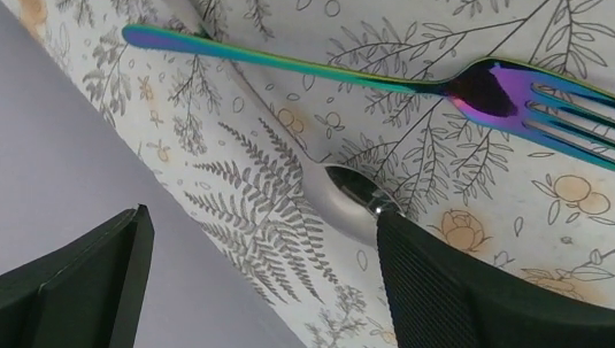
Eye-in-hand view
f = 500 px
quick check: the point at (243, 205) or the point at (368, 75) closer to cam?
The point at (368, 75)
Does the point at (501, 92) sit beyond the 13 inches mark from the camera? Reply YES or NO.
NO
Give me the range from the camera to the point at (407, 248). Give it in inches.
About 4.7 inches
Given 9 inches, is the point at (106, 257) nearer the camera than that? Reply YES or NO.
YES
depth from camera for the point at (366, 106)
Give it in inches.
About 7.3 inches
